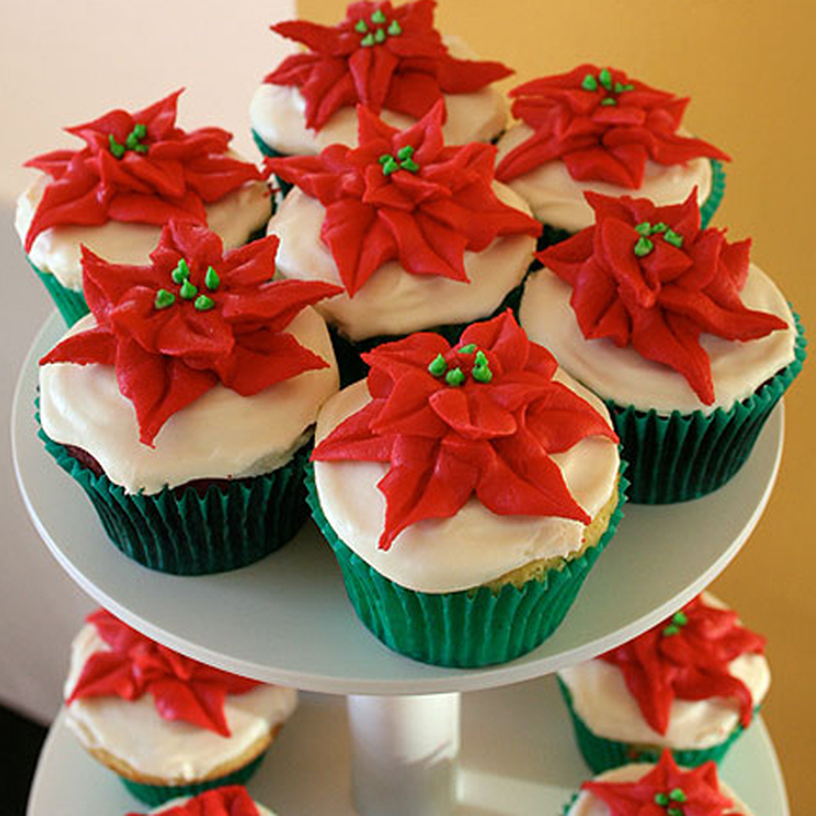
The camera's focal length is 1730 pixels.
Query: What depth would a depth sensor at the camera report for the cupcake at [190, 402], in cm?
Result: 40.0
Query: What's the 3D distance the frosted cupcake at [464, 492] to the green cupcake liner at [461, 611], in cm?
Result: 3.0
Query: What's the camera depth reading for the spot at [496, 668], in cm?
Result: 40.8
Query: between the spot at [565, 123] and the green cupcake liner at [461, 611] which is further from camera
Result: spot at [565, 123]
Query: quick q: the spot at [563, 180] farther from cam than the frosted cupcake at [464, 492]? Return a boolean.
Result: true
